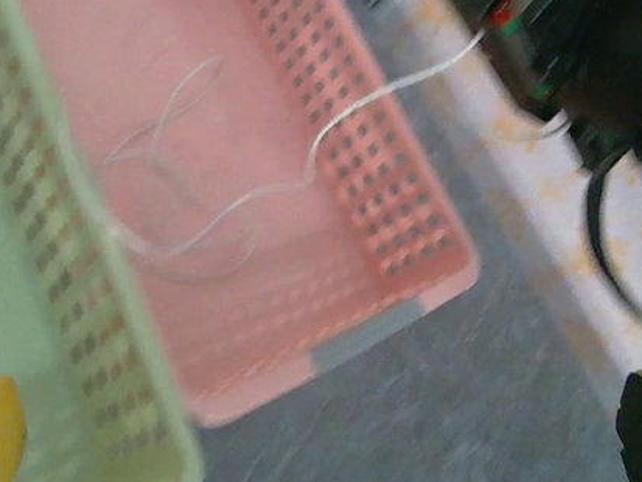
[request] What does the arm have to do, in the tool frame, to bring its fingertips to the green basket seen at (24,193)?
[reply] Move 13.5 cm to the left, 5.6 cm down and 17.6 cm forward.
